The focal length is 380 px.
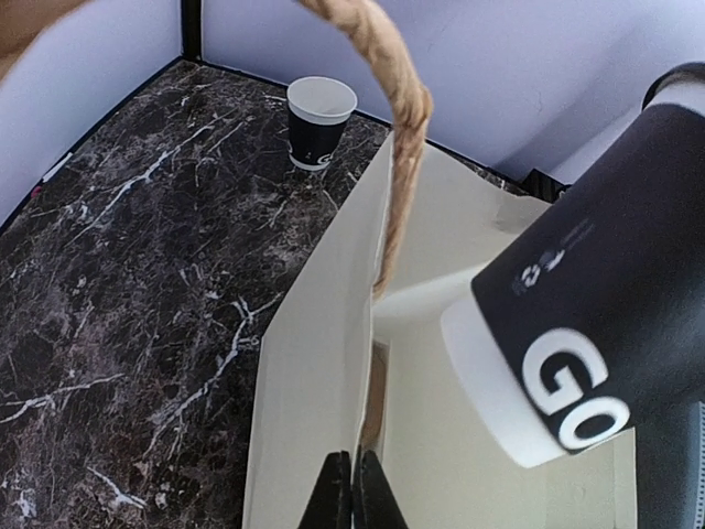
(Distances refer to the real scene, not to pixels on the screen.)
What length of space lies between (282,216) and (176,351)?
209mm

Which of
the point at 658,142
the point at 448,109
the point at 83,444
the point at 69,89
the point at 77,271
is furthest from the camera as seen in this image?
the point at 448,109

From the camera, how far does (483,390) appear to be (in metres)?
0.088

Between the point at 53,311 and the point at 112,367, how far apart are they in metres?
0.107

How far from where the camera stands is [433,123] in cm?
64.9

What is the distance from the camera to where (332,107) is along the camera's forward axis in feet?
1.417

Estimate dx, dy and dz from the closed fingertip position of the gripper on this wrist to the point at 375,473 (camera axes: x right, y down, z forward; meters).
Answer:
(0.005, -0.007, -0.016)

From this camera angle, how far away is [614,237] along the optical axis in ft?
0.226

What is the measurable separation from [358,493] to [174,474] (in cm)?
31.6

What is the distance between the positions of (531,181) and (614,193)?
2.112 feet

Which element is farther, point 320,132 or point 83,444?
point 320,132

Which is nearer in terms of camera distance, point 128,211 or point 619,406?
point 619,406

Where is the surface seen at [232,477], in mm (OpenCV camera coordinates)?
(-105, 201, 310)

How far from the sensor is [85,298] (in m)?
0.361

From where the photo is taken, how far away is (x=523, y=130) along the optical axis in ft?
1.931

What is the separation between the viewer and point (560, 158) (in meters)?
0.601

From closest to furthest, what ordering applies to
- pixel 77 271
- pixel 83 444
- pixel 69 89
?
pixel 83 444 → pixel 77 271 → pixel 69 89

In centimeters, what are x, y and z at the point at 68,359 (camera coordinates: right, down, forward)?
(-29.5, 10.1, 32.3)

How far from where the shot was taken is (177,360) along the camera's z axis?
0.355 metres

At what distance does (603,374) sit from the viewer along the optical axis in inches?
2.68

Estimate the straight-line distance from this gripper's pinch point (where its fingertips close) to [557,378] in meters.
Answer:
0.057

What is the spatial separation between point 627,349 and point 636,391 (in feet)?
0.040

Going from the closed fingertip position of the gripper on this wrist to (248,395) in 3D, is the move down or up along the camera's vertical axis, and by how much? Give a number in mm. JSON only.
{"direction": "down", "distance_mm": 75}

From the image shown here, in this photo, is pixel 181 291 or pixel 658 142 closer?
pixel 658 142

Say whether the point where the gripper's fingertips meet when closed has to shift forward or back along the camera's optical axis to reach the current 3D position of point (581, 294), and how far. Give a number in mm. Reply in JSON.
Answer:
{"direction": "back", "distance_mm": 20}

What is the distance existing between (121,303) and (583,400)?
42.4cm

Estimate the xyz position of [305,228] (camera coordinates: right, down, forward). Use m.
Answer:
(-0.047, -0.046, 0.467)
